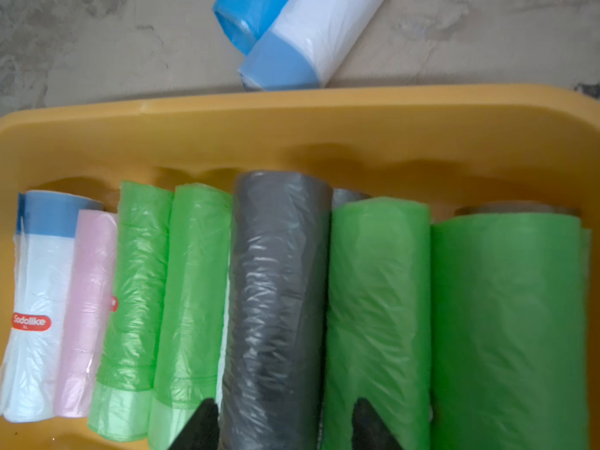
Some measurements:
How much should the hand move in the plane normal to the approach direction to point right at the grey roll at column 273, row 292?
Left: 0.005 m; up: 0.024 m
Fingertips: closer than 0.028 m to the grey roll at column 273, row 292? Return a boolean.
False
